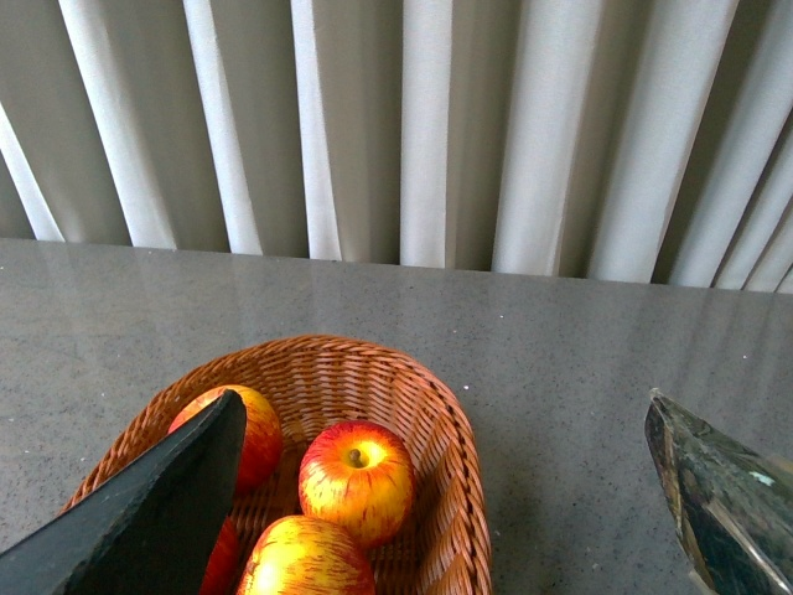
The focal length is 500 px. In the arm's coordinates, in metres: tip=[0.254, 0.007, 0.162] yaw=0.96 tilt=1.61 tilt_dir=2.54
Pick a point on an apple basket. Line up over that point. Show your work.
Apple basket: pixel (320, 381)
Going straight down, the gripper lands: below the picture
Gap right in the picture ≈ -0.067 m
Gap up in the picture ≈ 0.258 m
Picture right, in the arm's axes = (cos(yaw), sin(yaw)) = (cos(0.96), sin(0.96)) = (0.574, 0.819)
Picture up, in the arm's axes = (-sin(yaw), cos(yaw)) = (-0.819, 0.574)
Move = gap right × picture right + gap up × picture up = -0.067 × (0.574, 0.819) + 0.258 × (-0.819, 0.574) = (-0.250, 0.093) m
Goal = tip + move = (0.254, 0.007) + (-0.250, 0.093) = (0.004, 0.100) m
Distance to move = √((-0.250)² + 0.093²) = 0.267 m
Lined up before the move (within 0.02 m)? 0.267 ≥ 0.02, so no
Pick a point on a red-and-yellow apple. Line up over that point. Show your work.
Red-and-yellow apple: pixel (263, 443)
Going straight down, the gripper lands: below the picture
Gap right in the picture ≈ -0.091 m
Gap up in the picture ≈ 0.163 m
Picture right, in the arm's axes = (cos(yaw), sin(yaw)) = (cos(0.96), sin(0.96)) = (0.574, 0.819)
Picture up, in the arm's axes = (-sin(yaw), cos(yaw)) = (-0.819, 0.574)
Move = gap right × picture right + gap up × picture up = -0.091 × (0.574, 0.819) + 0.163 × (-0.819, 0.574) = (-0.186, 0.019) m
Goal = tip + move = (0.254, 0.007) + (-0.186, 0.019) = (0.068, 0.026) m
Distance to move = √((-0.186)² + 0.019²) = 0.187 m
Lined up before the move (within 0.02 m)? 0.187 ≥ 0.02, so no
